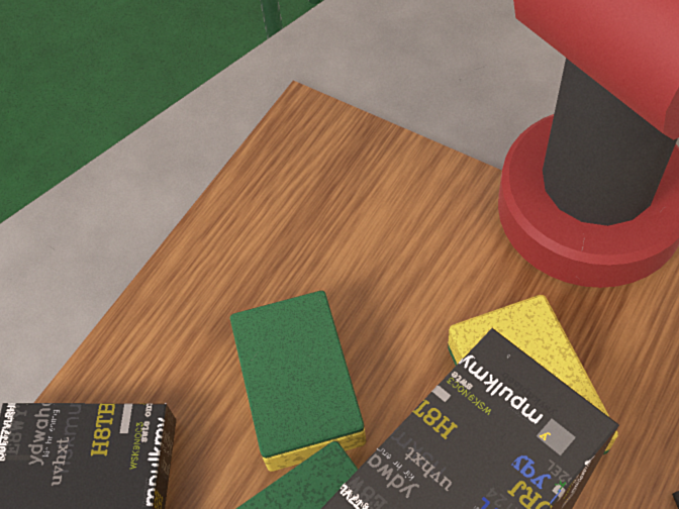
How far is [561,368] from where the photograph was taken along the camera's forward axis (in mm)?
488

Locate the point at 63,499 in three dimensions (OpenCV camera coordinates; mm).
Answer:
(-143, 127, 471)

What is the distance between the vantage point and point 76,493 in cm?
47.3

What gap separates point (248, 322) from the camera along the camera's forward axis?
0.513 m

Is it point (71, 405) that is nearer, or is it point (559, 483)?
point (559, 483)

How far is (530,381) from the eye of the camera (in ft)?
1.016

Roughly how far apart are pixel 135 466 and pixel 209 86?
11.29 inches

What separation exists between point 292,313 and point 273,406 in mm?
56

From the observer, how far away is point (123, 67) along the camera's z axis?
1841mm

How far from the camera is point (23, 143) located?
1757 mm

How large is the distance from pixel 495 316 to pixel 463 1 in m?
0.278

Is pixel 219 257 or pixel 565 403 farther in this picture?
pixel 219 257

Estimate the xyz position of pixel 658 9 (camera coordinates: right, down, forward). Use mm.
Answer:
(132, -101, 375)

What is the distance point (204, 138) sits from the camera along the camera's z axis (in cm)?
62.3

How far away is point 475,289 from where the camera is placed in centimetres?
54.7

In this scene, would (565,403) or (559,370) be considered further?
(559,370)

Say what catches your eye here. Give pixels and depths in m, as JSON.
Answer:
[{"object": "sponge", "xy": [296, 380], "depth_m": 0.493}]
